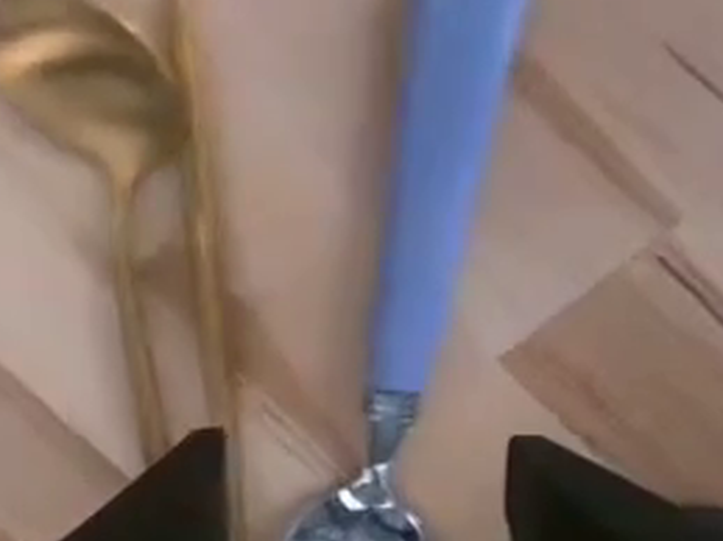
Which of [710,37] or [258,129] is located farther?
[258,129]

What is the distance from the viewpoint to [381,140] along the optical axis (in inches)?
6.66

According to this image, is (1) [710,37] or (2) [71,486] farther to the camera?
(2) [71,486]

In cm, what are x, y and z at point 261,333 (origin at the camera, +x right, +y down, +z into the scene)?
(-2.2, 1.3, 19.1)

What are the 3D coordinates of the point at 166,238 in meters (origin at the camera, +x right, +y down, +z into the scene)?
(-0.041, -0.007, 0.187)

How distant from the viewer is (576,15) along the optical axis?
0.154 m

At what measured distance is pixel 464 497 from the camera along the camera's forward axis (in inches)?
7.82

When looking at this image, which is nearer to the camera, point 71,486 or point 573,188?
point 573,188

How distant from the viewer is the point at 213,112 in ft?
0.568

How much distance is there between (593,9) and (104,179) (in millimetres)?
99

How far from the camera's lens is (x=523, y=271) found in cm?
17.4

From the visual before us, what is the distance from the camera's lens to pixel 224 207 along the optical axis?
18.1 centimetres

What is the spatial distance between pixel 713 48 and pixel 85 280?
0.131m

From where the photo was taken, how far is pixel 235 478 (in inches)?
8.10

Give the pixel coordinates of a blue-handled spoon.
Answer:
(436, 146)

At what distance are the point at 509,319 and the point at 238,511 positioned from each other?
0.081 metres

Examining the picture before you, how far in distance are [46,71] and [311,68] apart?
0.162 feet

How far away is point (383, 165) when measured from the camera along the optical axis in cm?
17.1
